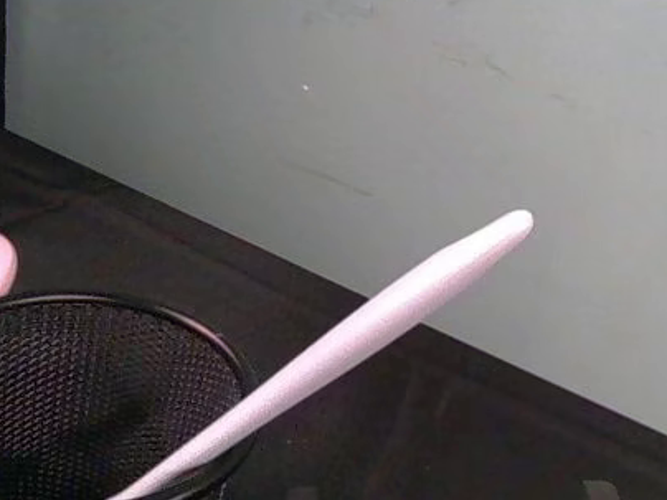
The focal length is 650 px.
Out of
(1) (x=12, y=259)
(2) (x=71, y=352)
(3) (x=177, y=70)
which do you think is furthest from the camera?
(3) (x=177, y=70)

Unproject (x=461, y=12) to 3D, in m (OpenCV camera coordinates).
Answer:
(0.129, -0.239, 0.646)

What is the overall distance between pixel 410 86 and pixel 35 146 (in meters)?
0.366

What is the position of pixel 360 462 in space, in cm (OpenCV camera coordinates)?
(1.4, 10.5, 31.7)

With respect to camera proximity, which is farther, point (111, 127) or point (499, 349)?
point (111, 127)

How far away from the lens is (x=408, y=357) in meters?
0.393

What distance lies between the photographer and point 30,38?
87.2 centimetres

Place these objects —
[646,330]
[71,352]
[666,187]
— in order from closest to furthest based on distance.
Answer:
[71,352] → [666,187] → [646,330]

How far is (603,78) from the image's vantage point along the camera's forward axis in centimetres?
61.2

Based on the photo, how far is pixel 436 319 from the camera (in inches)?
30.29

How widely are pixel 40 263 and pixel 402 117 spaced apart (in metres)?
0.426

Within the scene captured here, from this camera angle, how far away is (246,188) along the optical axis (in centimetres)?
81.6

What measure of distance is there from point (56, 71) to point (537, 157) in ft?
2.016

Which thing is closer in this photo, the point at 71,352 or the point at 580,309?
the point at 71,352

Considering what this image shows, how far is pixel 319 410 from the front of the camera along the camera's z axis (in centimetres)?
34.2

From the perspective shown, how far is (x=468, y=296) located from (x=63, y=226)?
0.458 meters

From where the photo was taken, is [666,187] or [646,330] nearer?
[666,187]

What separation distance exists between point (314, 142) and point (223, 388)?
1.892 ft

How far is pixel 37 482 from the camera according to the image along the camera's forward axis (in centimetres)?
22.8

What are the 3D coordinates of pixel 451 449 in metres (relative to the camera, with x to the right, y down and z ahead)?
(0.063, 0.106, 0.338)

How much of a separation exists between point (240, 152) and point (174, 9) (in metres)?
0.177

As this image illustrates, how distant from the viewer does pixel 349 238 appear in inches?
30.79

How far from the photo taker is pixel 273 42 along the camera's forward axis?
73.9 centimetres
